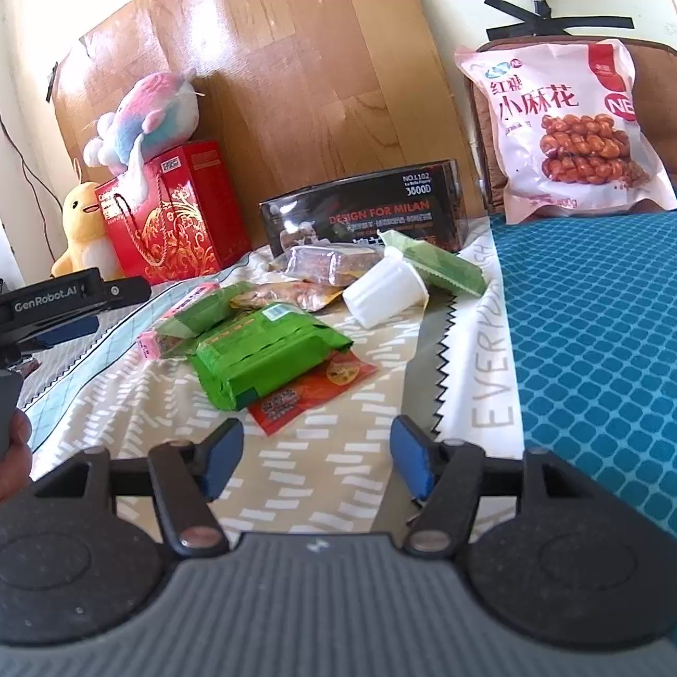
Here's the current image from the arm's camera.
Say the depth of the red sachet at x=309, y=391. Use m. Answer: 0.20 m
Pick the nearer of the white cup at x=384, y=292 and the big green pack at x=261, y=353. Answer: the big green pack
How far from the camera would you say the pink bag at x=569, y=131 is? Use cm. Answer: 29 cm
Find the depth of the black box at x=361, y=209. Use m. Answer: 0.35 m
